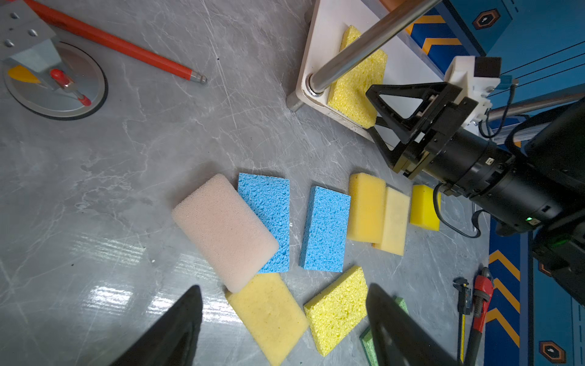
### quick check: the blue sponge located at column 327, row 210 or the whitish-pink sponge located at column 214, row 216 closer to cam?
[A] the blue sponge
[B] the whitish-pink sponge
B

